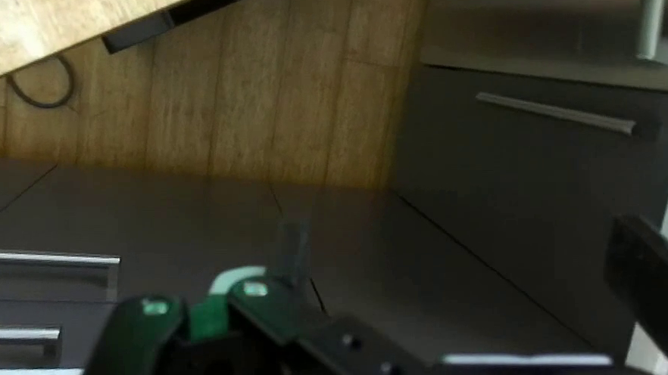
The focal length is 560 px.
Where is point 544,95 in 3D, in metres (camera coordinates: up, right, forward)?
(0.120, 0.275, 0.715)

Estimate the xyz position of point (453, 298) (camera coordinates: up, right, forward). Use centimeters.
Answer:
(-13.6, 14.6, 67.7)

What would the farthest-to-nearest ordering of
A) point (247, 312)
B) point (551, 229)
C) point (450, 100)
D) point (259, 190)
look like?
point (259, 190) > point (450, 100) > point (551, 229) > point (247, 312)

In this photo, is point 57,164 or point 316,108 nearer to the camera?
point 57,164

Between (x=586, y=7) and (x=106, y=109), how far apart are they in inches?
37.21

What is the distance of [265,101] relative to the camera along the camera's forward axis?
1.241 meters

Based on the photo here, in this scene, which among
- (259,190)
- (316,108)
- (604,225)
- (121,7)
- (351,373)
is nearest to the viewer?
(351,373)

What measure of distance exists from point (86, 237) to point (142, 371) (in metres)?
0.711

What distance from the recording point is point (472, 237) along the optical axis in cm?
86.8

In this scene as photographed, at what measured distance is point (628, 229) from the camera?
0.147 metres

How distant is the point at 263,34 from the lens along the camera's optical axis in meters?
1.209

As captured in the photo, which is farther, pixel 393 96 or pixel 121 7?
pixel 393 96

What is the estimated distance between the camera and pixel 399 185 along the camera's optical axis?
125.5cm

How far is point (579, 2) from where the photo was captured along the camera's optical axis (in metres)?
0.664

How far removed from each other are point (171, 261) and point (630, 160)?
0.534 meters

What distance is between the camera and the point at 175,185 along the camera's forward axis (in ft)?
3.587

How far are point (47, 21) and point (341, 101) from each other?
34.63 inches

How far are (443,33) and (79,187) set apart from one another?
2.430 ft

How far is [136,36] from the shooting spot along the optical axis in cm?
112.6

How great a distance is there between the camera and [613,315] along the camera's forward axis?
55.5 centimetres

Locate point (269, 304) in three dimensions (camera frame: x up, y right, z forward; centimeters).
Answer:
(-2.4, -1.3, 11.3)

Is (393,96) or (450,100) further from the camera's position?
(393,96)

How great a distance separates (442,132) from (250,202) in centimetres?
38.4
